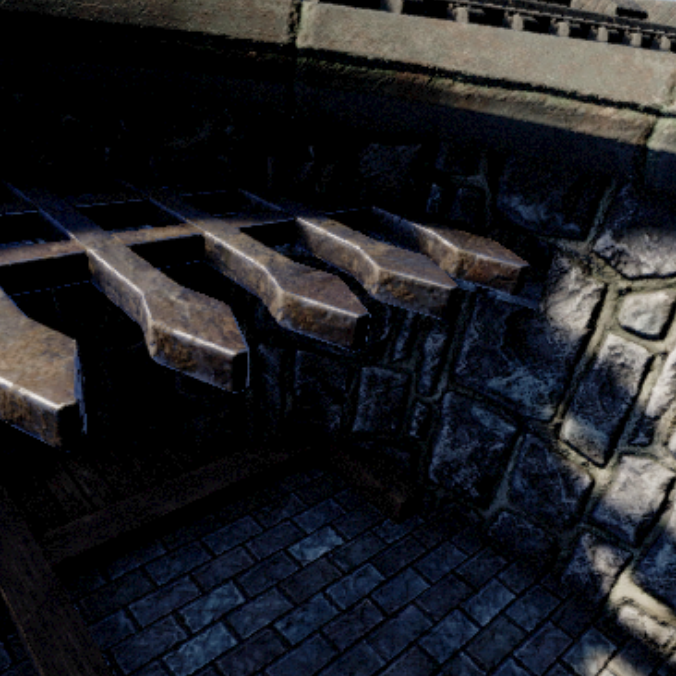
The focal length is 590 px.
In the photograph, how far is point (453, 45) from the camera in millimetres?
2750

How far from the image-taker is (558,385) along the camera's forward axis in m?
3.18

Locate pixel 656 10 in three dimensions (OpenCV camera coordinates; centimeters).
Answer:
(753, -764, 1483)

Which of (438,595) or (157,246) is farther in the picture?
(438,595)

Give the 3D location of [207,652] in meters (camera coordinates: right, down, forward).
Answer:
(-0.66, 1.60, 2.84)

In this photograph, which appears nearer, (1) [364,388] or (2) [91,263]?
(2) [91,263]

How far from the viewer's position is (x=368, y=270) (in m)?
2.52

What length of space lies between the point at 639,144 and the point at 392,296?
1.14 metres

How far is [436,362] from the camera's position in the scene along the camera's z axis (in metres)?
3.53

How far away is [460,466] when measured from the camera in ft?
12.2

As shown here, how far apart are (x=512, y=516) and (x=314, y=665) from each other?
1.54m

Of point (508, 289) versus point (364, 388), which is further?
point (364, 388)

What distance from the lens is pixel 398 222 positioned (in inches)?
121

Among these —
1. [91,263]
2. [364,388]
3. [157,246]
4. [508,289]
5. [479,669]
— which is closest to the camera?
[91,263]

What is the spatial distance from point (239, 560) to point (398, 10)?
198 inches

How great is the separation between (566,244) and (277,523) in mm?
2332

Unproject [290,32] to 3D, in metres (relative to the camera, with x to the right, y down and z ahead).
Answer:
(-0.21, -1.36, 2.81)

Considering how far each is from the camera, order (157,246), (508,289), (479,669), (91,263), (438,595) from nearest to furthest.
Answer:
(91,263) < (157,246) < (508,289) < (479,669) < (438,595)

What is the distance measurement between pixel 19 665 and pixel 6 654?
0.32ft

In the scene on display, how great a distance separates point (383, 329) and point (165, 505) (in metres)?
1.65

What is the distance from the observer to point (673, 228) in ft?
8.64

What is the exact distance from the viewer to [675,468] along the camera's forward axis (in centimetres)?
285

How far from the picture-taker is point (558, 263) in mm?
3004
